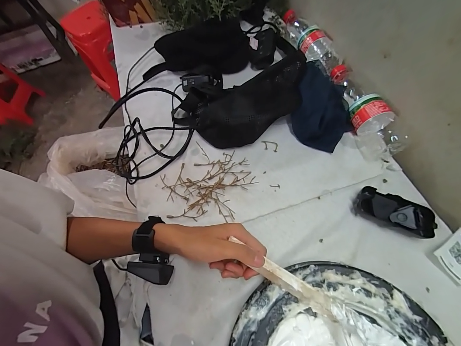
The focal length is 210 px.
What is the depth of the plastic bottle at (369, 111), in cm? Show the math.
Edge pixels: (338, 73), (387, 159)
Real span ~ 19.5 cm
Span in pixels = sqrt((387 - 338)**2 + (159 - 73)**2) = 99 px
Distance from the camera = focal length * real span / span in pixels = 210 * 19.5 / 99 = 41.4 cm
